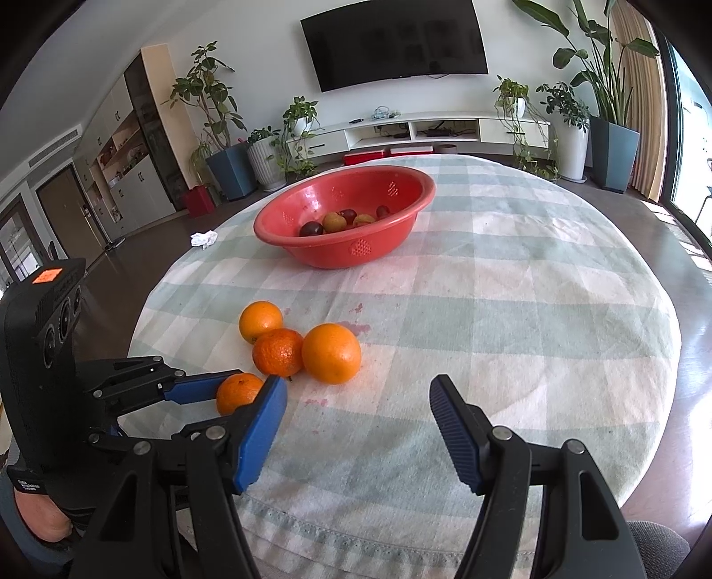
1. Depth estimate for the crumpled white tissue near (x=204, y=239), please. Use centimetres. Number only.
39.6
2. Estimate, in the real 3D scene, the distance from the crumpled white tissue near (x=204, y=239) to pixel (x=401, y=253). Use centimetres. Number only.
33.2
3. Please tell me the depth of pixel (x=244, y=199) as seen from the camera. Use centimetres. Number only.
235.2
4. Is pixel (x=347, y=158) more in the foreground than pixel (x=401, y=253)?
No.
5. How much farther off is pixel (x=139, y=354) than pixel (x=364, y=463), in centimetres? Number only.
11.3
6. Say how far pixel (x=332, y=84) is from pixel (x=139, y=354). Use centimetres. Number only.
238.0
